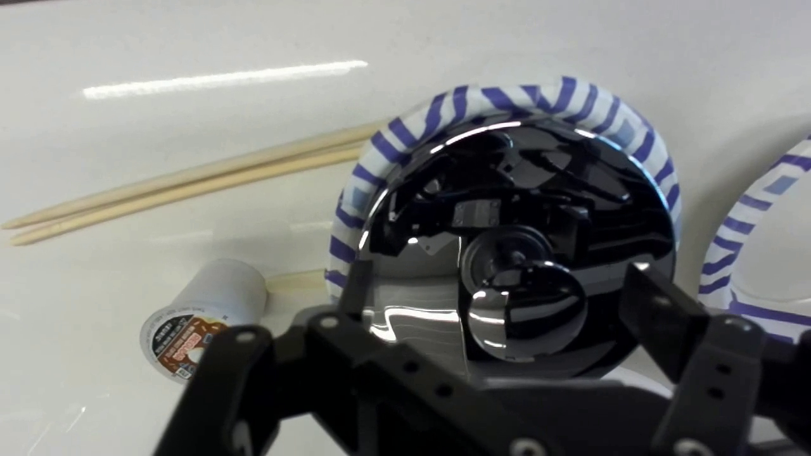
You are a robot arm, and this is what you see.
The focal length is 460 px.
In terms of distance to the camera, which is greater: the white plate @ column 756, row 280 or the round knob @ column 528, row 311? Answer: white plate
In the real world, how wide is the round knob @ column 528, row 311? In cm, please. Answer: 4.4
